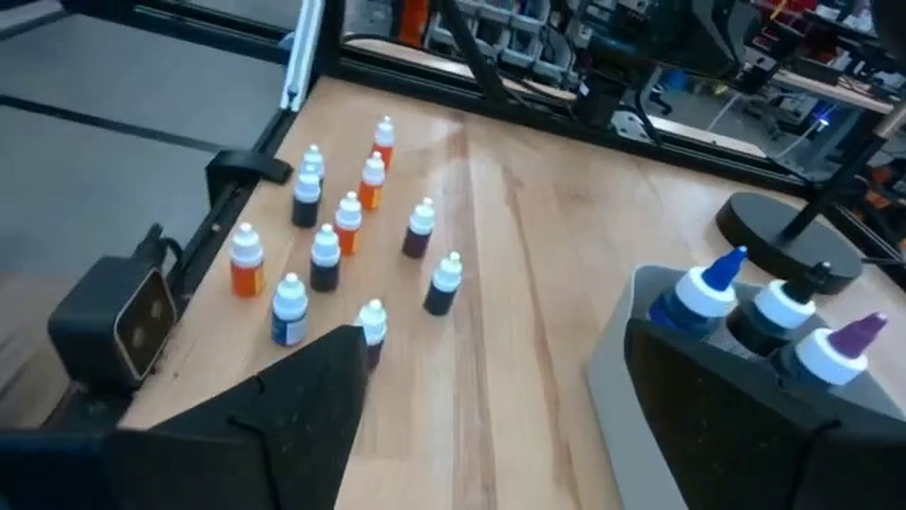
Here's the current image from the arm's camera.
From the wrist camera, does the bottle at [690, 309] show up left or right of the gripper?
Right.

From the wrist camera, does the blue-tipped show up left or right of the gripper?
Right.

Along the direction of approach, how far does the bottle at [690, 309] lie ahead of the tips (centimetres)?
13.0 cm.

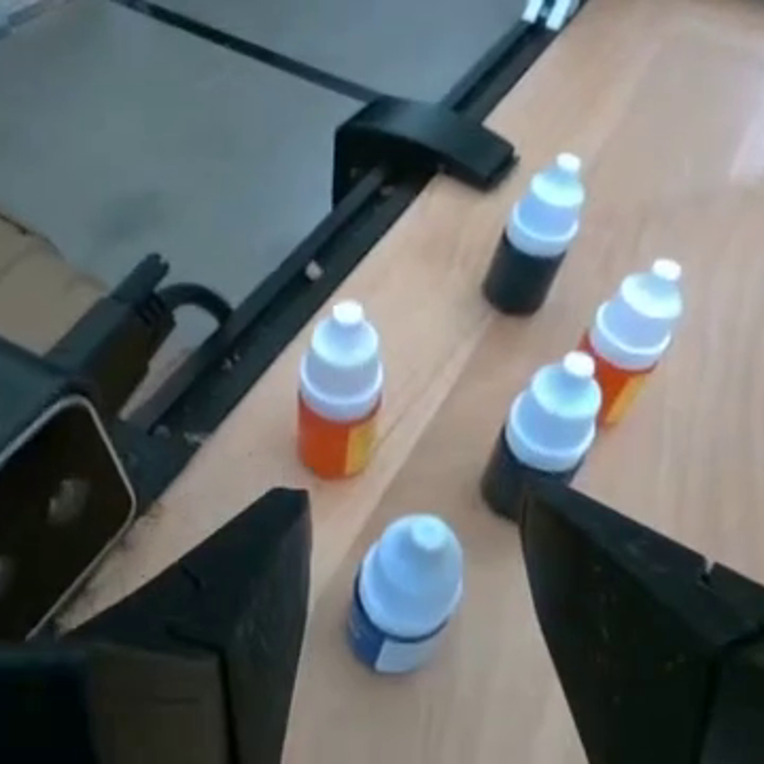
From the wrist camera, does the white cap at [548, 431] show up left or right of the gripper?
Right.

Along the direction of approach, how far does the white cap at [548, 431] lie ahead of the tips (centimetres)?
3.0 cm.

